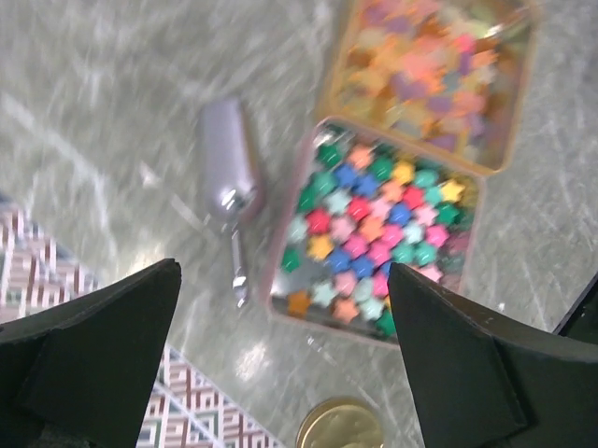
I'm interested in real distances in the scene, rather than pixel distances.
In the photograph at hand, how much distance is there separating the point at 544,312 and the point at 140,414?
44.9cm

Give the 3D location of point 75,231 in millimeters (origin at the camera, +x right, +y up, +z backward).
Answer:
(-183, -4, -298)

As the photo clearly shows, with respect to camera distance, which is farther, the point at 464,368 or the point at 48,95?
the point at 48,95

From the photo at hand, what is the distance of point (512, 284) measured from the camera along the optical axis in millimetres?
404

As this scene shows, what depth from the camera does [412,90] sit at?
1.193 ft

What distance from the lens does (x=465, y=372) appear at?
3.23 inches

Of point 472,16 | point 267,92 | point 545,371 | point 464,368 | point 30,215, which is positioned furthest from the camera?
point 472,16

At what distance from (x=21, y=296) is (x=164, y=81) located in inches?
8.36

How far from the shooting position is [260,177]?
316 mm

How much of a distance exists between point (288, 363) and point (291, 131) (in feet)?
0.715

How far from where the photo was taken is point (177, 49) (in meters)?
0.324

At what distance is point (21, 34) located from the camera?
0.294 meters

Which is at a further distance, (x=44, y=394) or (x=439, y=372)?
(x=439, y=372)

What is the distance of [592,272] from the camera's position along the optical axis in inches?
17.12

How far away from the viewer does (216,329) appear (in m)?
0.323

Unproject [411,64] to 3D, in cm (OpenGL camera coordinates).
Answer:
(11.4, 16.2, -36.4)

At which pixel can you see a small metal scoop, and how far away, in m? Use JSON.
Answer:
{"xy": [227, 173], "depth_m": 0.306}

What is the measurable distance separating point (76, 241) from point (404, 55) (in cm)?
34.7
